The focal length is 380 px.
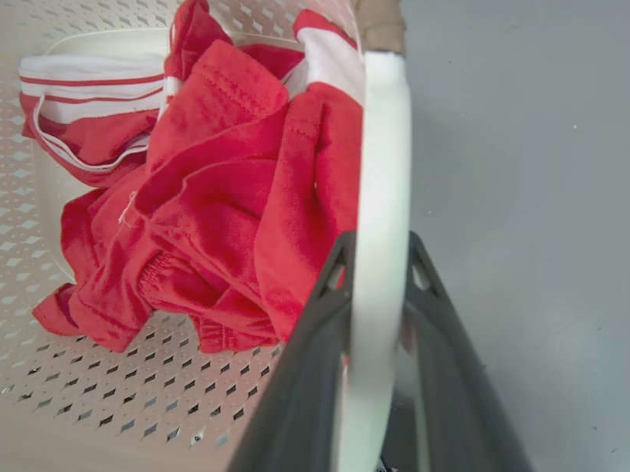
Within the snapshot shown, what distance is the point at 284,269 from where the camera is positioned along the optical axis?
0.471 feet

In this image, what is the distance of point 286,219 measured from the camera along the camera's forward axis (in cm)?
14.4

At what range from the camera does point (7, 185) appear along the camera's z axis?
0.290m

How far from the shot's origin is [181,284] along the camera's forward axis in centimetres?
19.7
